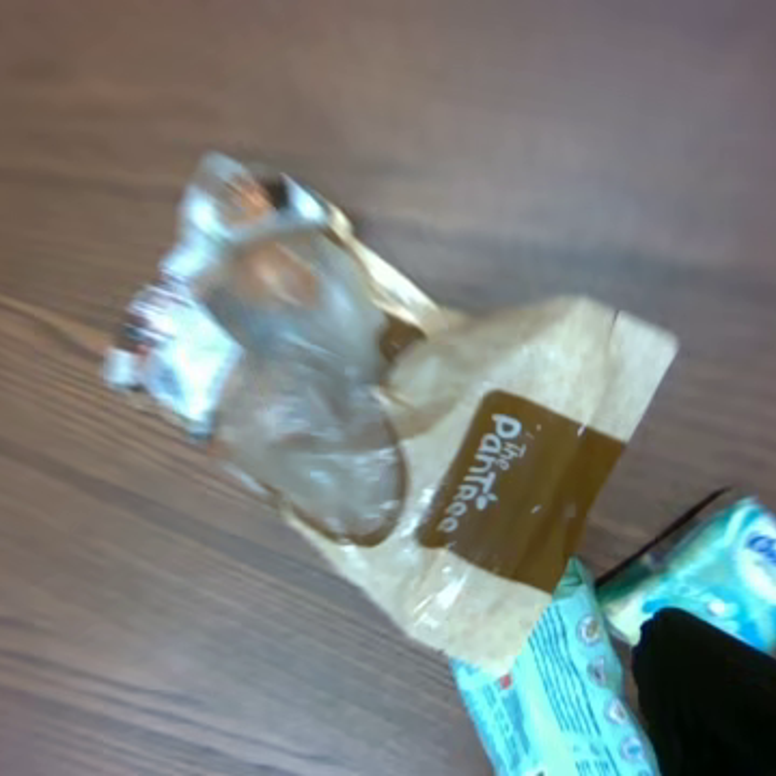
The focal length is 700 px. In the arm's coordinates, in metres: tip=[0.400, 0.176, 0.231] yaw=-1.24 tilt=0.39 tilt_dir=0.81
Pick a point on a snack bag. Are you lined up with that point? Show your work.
Snack bag: at (486, 466)
Spot straight below the gripper: (393, 440)
Offset right in the picture: about 0.036 m
Offset up in the picture: about -0.010 m
Picture right, in the arm's axes = (cos(yaw), sin(yaw)) = (cos(-1.24), sin(-1.24)) = (0.325, -0.946)
Picture up, in the arm's axes = (-sin(yaw), cos(yaw)) = (0.946, 0.325)
Move = offset right * picture right + offset up * picture up = 0.036 * (0.325, -0.946) + (-0.010) * (0.946, 0.325) = (0.002, -0.037) m
Target = tip + move = (0.400, 0.176) + (0.002, -0.037) = (0.402, 0.139) m
Length of the move = sqrt(0.002^2 + (-0.037)^2) = 0.037 m
Lined up (within 0.02 m)? 0.037 >= 0.02, so no
